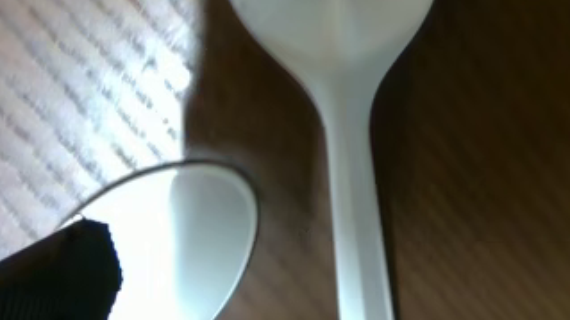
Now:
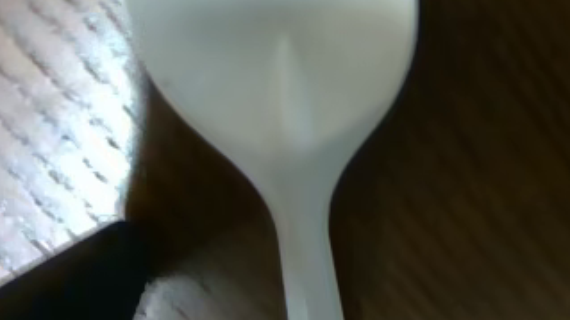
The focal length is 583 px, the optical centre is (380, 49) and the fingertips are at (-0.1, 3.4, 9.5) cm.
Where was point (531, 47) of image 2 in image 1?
out of view
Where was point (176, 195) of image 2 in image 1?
[239, 112]
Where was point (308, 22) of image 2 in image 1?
out of view
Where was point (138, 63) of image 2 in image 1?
out of view
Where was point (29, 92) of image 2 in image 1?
[122, 23]
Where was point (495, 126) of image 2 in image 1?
[504, 51]
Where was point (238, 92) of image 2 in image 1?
[298, 15]
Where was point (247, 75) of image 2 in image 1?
[305, 2]
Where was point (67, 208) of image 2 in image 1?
[148, 124]
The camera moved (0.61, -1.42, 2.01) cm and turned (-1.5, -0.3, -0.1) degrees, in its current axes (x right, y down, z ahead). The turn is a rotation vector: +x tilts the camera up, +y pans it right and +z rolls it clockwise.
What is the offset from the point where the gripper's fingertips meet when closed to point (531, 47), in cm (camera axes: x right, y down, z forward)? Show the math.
Match in image 1: out of view, so can't triangulate
Estimated depth ~ 8.6 cm
Right of the camera = (x - centre x) * depth / focal length = (531 - 380) * 8.6 / 583 = 2.2 cm
Down from the camera = (y - centre y) * depth / focal length = (47 - 49) * 8.6 / 583 = 0.0 cm
From the fingertips = (right, down, depth) - fingertips = (2.2, 0.0, 8.6) - (-0.1, 3.4, 9.5) = (2.3, -3.4, -0.9) cm
Would closing now pinch that exact spot? no
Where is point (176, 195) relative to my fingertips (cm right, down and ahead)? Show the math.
Match in image 1: (239, 112)
Lens distortion: small
With the camera's turn undone = (239, 112) rotated by (1.5, 0.3, 0.1) degrees = (242, 96)
Parallax in y = 96 - 195 = -99 px
Pixels from centre = 96 - 49 = 47 px
Depth = (focal length * move down - pixels from centre * move ahead) / parallax = (583 * (-1.42) - 47 * 2.01) / (-99) = (-827.86 - 94.47) / (-99) = -922.33 / (-99) = 9.3 cm
Right of the camera = (x - centre x) * depth / focal length = (176 - 380) * 9.3 / 583 = -3.3 cm
Down from the camera = (y - centre y) * depth / focal length = (195 - 49) * 9.3 / 583 = 2.3 cm
From the fingertips = (right, down, depth) - fingertips = (-3.3, 2.3, 9.3) - (-0.1, 3.4, 9.5) = (-3.2, -1.1, -0.2) cm
Would closing now pinch that exact spot? maybe
